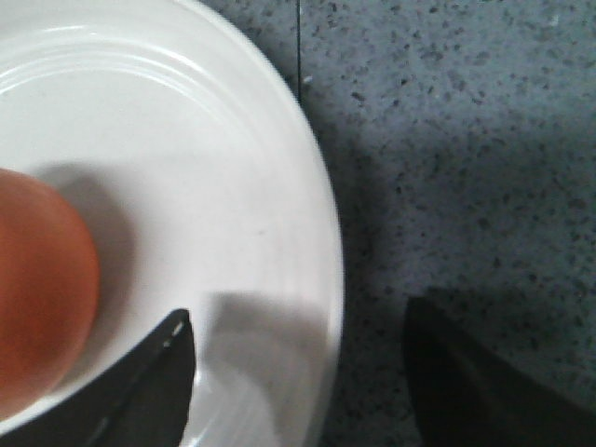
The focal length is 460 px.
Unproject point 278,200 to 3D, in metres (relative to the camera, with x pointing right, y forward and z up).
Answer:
(-0.005, 0.129, 0.003)

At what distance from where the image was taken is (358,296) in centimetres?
13.2

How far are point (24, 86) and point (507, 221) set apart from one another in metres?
0.169

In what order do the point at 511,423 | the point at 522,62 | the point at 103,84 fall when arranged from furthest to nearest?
the point at 103,84 → the point at 522,62 → the point at 511,423

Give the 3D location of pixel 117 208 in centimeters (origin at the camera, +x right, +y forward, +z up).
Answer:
(-5.9, 15.2, 0.2)

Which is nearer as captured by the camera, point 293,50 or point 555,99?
point 555,99

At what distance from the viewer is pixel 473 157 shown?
5.28 inches

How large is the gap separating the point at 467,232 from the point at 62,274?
0.362 ft

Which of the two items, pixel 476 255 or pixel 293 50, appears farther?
pixel 293 50

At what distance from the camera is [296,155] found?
0.395 feet

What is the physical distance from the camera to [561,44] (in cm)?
13.7

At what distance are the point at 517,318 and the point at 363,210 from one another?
1.96 inches

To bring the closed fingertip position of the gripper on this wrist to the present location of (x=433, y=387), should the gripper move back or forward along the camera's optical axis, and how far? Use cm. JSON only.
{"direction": "back", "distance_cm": 1.9}

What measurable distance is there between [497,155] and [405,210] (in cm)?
3.0

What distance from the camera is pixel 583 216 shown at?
4.90 inches

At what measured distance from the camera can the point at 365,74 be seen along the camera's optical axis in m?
0.148

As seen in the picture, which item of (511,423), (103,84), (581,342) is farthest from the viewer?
(103,84)

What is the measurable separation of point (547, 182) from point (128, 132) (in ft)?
0.430

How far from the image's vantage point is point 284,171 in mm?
126

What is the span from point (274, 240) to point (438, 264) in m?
0.047

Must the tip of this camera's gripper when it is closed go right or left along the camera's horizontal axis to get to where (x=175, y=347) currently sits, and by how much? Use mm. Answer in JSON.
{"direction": "left", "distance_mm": 29}

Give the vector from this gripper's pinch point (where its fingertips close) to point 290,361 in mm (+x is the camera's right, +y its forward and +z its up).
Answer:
(-4, 1, -6)

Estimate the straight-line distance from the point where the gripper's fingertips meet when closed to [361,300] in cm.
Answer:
2.3

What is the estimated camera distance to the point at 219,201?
0.142m

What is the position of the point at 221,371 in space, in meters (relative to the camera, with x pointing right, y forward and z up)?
(-0.021, 0.131, -0.045)

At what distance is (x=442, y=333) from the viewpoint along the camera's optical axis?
0.094 metres

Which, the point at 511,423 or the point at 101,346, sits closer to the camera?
the point at 511,423
